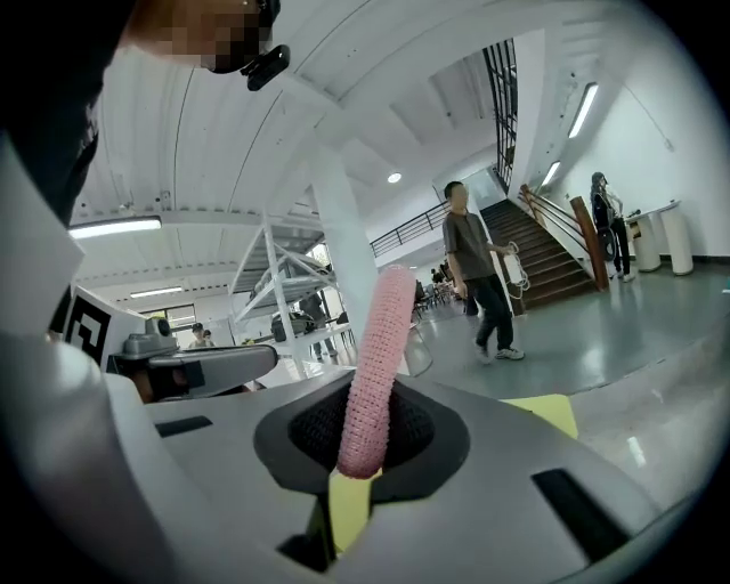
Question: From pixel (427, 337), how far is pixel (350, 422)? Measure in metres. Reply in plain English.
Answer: Roughly 2.87 meters.

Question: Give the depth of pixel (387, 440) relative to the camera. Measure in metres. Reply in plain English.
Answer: That's 0.07 meters.

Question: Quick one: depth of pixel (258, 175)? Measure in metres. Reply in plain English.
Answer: It's about 1.61 meters away.

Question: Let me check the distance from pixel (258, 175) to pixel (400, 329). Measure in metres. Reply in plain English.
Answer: I'd say 2.39 meters.

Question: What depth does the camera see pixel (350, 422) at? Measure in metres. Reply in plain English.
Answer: 0.07 meters, roughly.

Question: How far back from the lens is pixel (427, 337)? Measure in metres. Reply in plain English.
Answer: Pixel (427, 337) sits about 2.67 meters away.

